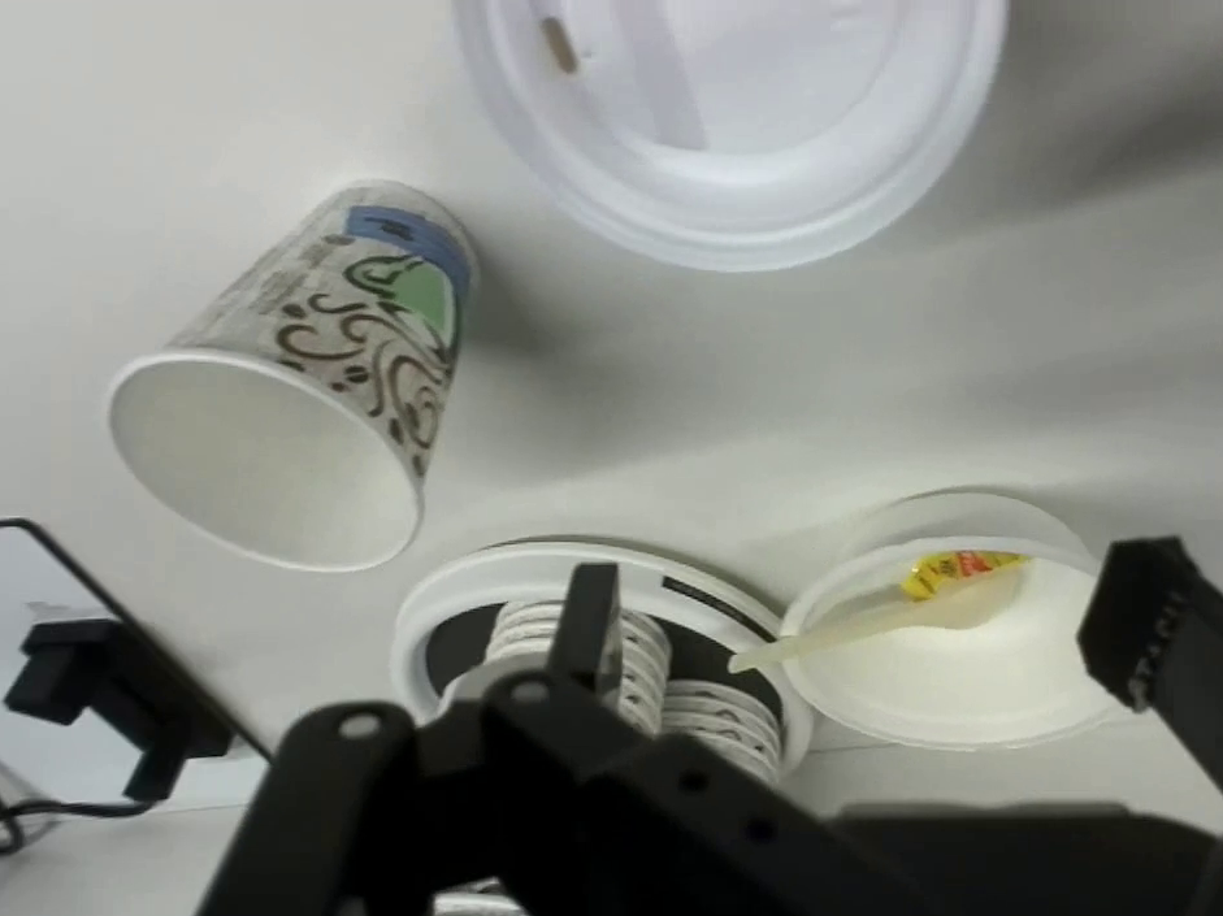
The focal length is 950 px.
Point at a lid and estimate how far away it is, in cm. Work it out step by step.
Position in the image: (760, 78)
Edge pixels: (502, 136), (968, 136)
Apparent span = 968 - 502 = 466 px
Actual span: about 8.6 cm
Distance from the camera = focal length * actual span / apparent span = 950 * 8.6 / 466 = 17.5 cm
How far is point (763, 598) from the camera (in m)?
0.473
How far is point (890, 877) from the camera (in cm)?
7.7
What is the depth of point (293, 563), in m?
0.299
